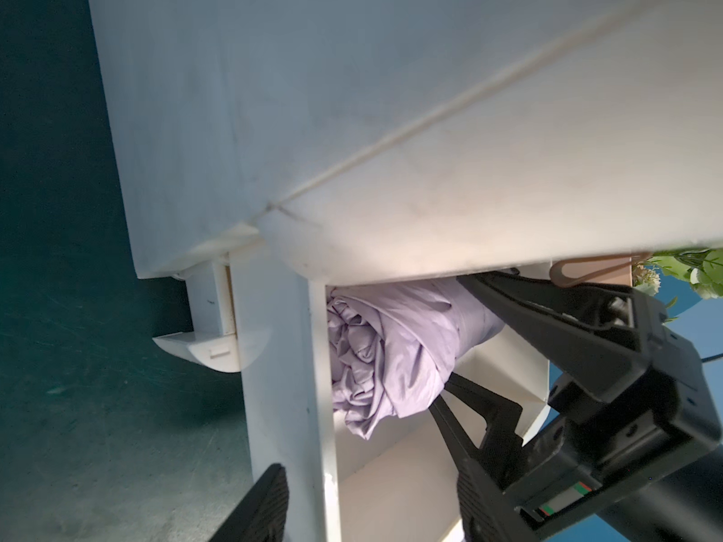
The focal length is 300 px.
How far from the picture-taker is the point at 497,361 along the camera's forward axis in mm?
271

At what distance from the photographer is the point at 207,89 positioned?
7.4 centimetres

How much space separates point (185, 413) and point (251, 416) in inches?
3.63

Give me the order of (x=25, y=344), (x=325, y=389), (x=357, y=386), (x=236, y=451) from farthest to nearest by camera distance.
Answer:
(x=236, y=451)
(x=25, y=344)
(x=357, y=386)
(x=325, y=389)

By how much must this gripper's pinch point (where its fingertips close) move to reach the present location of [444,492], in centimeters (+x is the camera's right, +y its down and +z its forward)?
(4.9, 7.9, 9.4)

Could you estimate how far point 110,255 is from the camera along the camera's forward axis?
0.175 metres

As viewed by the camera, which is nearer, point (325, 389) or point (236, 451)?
point (325, 389)

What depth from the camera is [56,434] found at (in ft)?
0.507

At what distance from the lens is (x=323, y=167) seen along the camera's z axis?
49mm

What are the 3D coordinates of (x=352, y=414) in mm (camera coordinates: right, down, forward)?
(-4, 61, 133)

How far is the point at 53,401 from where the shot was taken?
15.4 centimetres

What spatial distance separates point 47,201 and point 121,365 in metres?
0.086

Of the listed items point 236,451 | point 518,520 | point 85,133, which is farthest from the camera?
point 236,451

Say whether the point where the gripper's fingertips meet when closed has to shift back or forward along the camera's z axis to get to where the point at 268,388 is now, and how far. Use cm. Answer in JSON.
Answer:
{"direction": "forward", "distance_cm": 2.2}

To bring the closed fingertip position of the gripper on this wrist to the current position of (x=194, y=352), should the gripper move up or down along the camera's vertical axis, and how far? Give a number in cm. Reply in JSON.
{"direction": "up", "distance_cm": 2.1}

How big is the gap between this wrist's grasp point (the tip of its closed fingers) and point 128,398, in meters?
0.158

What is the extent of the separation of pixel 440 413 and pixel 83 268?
0.216 metres

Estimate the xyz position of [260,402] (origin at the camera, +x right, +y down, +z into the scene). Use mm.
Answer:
(-40, 49, 121)

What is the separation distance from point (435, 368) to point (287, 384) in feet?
0.214

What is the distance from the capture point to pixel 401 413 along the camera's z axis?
133 millimetres

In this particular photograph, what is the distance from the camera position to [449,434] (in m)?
0.182

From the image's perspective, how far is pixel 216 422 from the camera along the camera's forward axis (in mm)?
203

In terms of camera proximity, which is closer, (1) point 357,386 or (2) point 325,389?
(2) point 325,389

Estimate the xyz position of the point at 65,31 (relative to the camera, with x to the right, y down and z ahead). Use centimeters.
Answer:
(-15.3, -11.6, 17.2)

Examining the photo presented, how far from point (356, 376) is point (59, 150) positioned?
0.611ft

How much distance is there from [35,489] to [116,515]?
0.040 meters

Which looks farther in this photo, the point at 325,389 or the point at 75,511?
the point at 75,511
